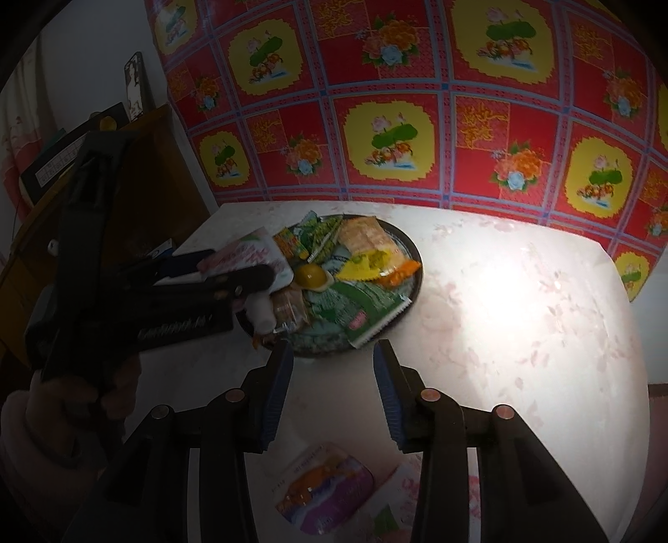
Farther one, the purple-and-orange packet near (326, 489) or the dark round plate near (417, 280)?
dark round plate
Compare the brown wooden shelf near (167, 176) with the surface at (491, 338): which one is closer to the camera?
surface at (491, 338)
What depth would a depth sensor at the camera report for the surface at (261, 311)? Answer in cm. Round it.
17
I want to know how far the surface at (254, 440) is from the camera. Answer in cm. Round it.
6
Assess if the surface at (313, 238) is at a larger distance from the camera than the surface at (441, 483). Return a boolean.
true
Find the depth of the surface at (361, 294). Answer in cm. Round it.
17
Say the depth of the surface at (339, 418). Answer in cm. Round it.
16
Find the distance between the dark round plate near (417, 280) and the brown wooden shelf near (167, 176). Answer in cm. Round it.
51
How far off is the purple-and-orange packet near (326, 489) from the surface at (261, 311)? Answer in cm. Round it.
12
